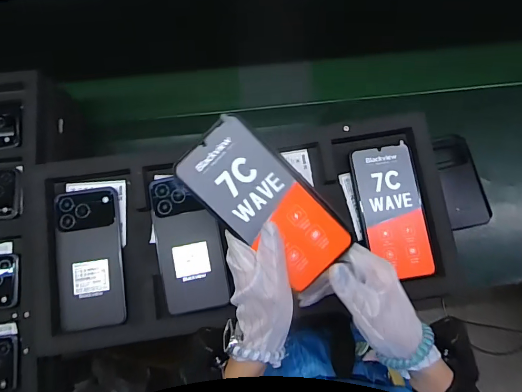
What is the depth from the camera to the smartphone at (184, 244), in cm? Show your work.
Opposite edges: (171, 175), (200, 310)
Physical size across the view ≈ 16.4 cm
Size in pixels = √((200 - 171)² + (310 - 175)²) = 138 px
Focal length ≈ 390 px
Depth = focal length × physical size / size in pixels = 390 × 16.4 / 138 = 46.3 cm
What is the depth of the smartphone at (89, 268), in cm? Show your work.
Opposite edges: (84, 189), (94, 328)
Physical size across the view ≈ 16.3 cm
Size in pixels = √((94 - 84)² + (328 - 189)²) = 139 px
Depth = focal length × physical size / size in pixels = 390 × 16.3 / 139 = 45.7 cm
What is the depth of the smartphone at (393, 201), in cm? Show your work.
Opposite edges: (380, 148), (407, 279)
Physical size across the view ≈ 16.0 cm
Size in pixels = √((407 - 380)² + (279 - 148)²) = 134 px
Depth = focal length × physical size / size in pixels = 390 × 16.0 / 134 = 46.6 cm
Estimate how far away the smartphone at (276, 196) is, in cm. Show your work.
Opposite edges: (202, 139), (329, 267)
Physical size across the view ≈ 16.1 cm
Size in pixels = √((329 - 202)² + (267 - 139)²) = 180 px
Depth = focal length × physical size / size in pixels = 390 × 16.1 / 180 = 34.9 cm
